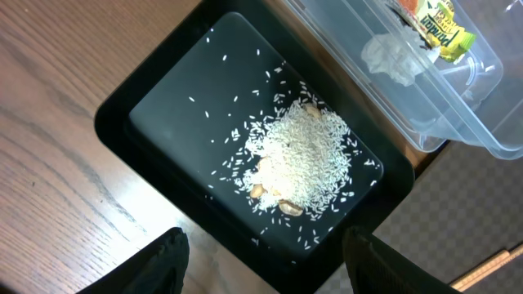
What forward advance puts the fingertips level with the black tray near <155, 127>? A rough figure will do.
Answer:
18cm
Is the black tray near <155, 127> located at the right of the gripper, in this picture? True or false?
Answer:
false
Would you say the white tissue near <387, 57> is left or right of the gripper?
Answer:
right
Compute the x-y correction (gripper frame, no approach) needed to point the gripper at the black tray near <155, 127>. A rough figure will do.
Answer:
11cm left and 3cm down
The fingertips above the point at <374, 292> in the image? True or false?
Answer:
true
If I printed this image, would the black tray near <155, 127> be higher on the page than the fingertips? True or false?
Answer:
true
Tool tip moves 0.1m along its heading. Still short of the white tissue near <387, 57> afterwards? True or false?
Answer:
true
